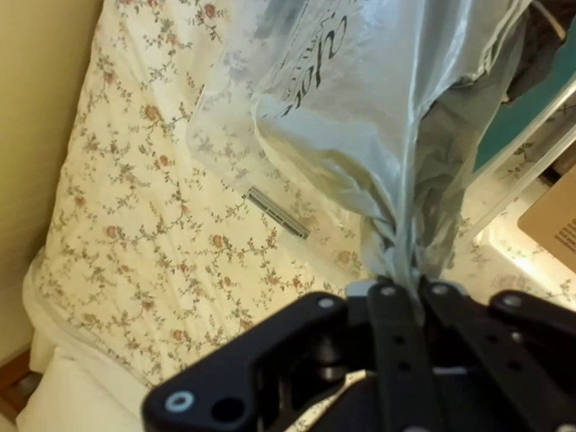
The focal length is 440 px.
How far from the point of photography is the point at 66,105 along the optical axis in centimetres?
118.2

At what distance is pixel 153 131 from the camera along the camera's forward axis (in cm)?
100.7

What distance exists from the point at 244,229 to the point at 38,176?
2.233ft

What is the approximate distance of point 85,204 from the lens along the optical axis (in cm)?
119.7

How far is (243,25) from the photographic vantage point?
0.833 meters

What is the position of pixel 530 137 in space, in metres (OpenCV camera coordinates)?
(0.397, -0.129, 0.698)

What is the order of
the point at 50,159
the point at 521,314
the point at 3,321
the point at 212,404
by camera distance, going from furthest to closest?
the point at 3,321 > the point at 50,159 > the point at 521,314 > the point at 212,404

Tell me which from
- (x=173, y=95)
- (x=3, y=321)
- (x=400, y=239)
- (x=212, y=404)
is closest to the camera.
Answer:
(x=212, y=404)

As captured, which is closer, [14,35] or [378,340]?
[378,340]

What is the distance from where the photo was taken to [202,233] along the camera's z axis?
42.61 inches

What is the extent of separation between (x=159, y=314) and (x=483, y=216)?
0.901m

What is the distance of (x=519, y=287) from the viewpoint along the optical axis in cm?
80.1

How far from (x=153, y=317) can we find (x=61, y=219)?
1.224 feet

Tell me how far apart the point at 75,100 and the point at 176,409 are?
1.273 metres

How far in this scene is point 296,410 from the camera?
11.2cm

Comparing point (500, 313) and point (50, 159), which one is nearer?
point (500, 313)

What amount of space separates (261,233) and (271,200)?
30.8 cm

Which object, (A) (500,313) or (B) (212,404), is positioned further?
(A) (500,313)

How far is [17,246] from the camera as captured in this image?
4.863ft

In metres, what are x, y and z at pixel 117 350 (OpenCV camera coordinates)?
(-0.525, 0.417, 1.391)

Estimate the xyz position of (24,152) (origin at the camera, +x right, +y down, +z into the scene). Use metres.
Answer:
(-0.685, -0.167, 1.195)

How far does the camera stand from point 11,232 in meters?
1.401

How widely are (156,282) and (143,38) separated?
0.619m
